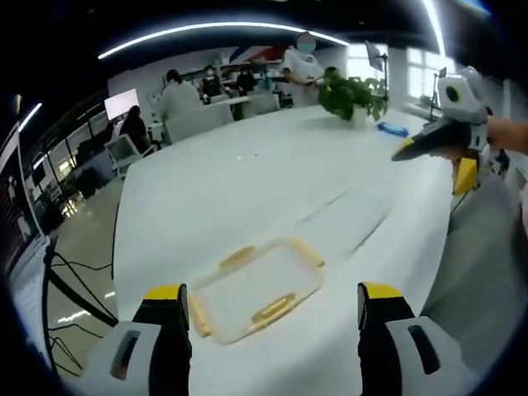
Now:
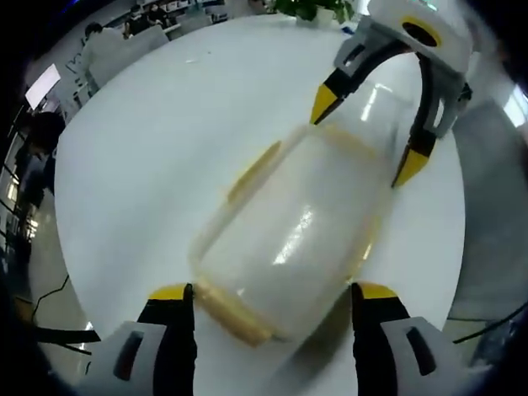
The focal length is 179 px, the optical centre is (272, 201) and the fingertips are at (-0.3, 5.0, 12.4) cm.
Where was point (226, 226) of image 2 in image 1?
[215, 280]
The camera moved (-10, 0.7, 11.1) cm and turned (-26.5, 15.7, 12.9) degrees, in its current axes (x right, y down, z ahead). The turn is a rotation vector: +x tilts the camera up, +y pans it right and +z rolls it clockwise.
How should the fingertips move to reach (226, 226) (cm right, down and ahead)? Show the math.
In image 1: (215, 280)
Lens distortion: too large to triangulate
Depth by eye: about 14.1 cm
Right of the camera: about -3.8 cm
Down from the camera: about 2.0 cm
From the fingertips = (right, down, depth) - fingertips = (-3.8, 2.0, 14.1) - (-0.3, 5.0, 12.4) = (-3.5, -3.0, 1.7) cm
Between the fingers? no
